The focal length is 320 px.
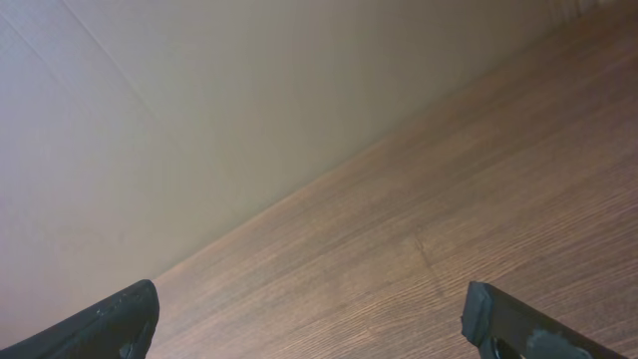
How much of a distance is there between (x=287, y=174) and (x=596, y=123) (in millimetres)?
470

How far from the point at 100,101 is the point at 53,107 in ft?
0.27

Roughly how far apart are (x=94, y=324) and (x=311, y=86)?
1.786ft

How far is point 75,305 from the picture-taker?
0.74m

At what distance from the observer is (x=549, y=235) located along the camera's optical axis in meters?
0.27

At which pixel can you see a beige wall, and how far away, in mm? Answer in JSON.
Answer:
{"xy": [199, 119], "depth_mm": 585}

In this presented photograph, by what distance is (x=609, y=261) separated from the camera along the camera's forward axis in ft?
0.75

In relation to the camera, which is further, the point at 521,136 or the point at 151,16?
the point at 151,16

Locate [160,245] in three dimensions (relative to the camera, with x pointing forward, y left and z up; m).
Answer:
(0.694, 0.334, -0.145)

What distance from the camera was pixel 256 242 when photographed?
56.7 cm

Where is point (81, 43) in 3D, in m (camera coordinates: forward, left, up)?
(0.519, 0.381, 0.220)

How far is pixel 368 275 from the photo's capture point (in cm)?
35.2

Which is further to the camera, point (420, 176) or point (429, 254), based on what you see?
point (420, 176)

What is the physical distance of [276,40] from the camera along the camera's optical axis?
0.54 meters

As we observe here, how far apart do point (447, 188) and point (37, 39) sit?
66.1 centimetres

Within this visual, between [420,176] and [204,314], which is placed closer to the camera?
[420,176]

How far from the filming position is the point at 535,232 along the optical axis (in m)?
0.28

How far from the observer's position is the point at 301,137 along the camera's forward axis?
2.014 feet
